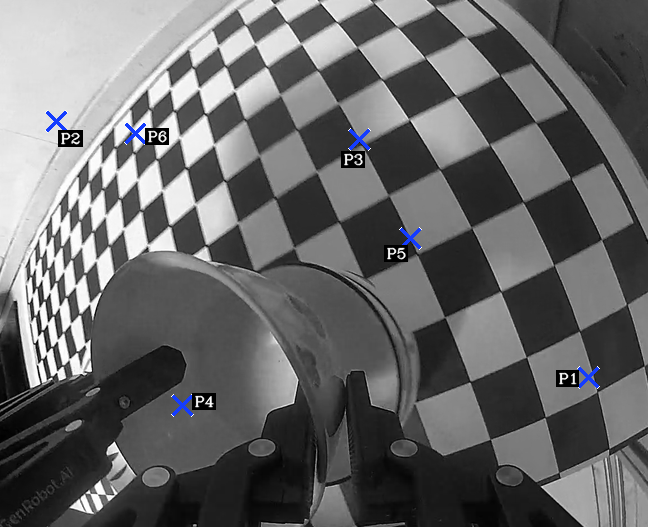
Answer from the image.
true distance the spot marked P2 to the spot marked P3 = 0.467 m
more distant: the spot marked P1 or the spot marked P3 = the spot marked P3
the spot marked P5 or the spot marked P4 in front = the spot marked P4
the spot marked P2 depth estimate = 0.370 m
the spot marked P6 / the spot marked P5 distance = 0.370 m
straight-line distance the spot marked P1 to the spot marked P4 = 0.245 m
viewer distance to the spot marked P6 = 0.375 m
